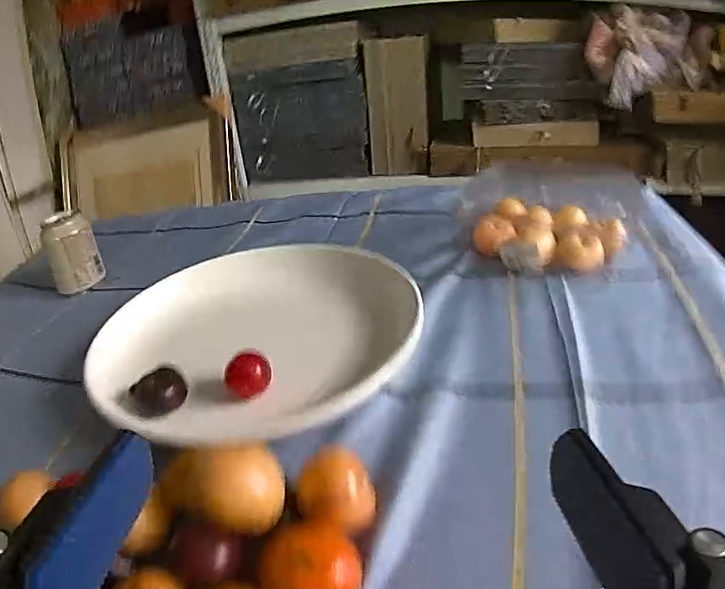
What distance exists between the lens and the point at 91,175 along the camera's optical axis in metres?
1.468

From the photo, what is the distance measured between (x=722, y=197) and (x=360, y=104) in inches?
41.35

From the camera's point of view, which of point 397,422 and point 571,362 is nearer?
point 397,422

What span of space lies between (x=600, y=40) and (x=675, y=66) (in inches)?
8.28

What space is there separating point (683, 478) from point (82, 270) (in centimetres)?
59.7

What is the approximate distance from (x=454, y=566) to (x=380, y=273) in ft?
0.836

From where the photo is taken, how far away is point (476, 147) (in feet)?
4.340

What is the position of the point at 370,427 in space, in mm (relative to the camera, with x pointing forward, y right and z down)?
(312, 5, 82)

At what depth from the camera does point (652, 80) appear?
1.048m

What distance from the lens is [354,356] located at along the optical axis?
14.68 inches

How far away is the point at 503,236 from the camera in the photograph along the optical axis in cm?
48.1

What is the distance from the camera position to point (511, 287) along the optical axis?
43.9 centimetres

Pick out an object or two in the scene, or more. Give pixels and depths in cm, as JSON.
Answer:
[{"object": "dark plum", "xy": [158, 391], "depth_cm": 31.8}, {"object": "white plate", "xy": [308, 297], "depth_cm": 45.0}, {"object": "small red fruit", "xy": [246, 374], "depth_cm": 32.6}, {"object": "pale can", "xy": [72, 251], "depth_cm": 51.8}]

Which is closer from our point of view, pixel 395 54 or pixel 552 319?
pixel 552 319

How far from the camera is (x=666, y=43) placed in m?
1.031

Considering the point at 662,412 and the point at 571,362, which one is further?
the point at 571,362

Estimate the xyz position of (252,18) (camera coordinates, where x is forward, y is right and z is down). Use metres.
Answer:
(1.266, -0.300, -0.764)

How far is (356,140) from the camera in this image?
4.671 feet
